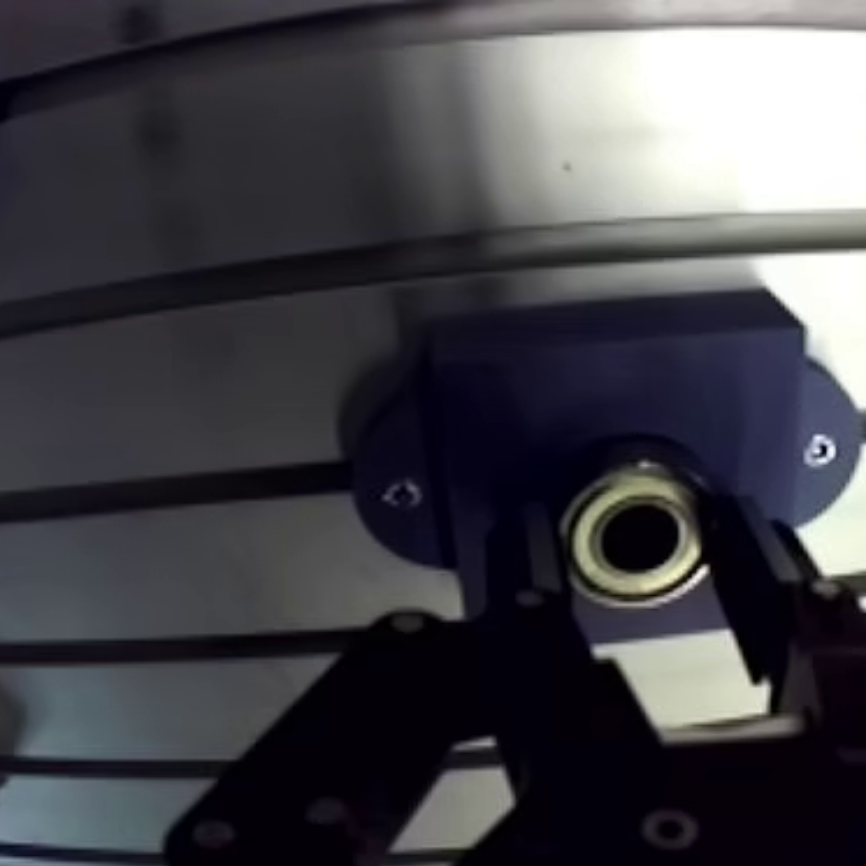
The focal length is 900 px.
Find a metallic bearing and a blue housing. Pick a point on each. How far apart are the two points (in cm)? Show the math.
Metallic bearing: pixel (641, 535), depth ≈ 18.1 cm
Blue housing: pixel (607, 384), depth ≈ 17.3 cm
Difference across the image ≈ 3.1 cm
Depth difference = 18.1 - 17.3 = 0.8 cm
Total distance = sqrt(difference across the image^2 + depth difference^2) = sqrt(3.1^2 + 0.8^2) = 3.2 cm
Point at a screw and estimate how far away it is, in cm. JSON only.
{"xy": [405, 493], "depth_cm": 20.1}
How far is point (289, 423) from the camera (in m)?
0.20
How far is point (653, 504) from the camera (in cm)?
17.6
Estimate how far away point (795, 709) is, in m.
0.12
